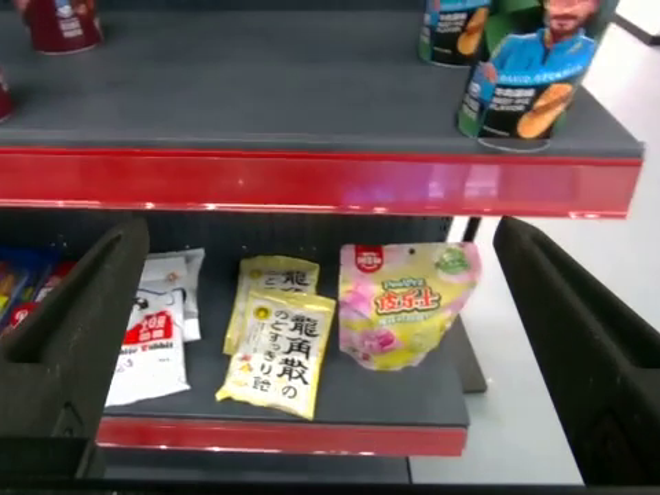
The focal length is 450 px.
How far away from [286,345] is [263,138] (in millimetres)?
416

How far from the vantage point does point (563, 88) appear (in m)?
0.276

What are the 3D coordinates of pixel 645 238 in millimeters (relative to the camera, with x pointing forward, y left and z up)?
(1789, -1153, 33)

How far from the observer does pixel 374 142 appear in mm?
295

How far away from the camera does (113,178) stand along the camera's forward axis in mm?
286

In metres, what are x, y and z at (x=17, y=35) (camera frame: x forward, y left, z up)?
(0.448, 0.329, 0.225)

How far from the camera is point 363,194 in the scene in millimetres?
303

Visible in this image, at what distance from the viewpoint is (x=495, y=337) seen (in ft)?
4.542

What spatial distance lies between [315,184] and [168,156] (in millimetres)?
96

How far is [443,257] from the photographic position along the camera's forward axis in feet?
1.840

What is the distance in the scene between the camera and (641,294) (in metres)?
1.596

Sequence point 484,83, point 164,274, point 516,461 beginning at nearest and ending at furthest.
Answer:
point 484,83
point 164,274
point 516,461

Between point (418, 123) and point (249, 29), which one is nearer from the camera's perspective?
point (418, 123)

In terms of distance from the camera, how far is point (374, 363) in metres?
0.662

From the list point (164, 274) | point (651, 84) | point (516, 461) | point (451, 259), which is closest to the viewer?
point (451, 259)

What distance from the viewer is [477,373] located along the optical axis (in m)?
1.237

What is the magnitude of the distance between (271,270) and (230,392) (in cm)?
22.9

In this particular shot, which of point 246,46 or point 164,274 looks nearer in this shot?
point 246,46

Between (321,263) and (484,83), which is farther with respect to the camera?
(321,263)

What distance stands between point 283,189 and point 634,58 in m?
3.163

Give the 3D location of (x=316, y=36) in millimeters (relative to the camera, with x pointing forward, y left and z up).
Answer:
(453, 13, 211)

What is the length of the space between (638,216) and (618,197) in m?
1.825

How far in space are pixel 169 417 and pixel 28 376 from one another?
57.3 cm
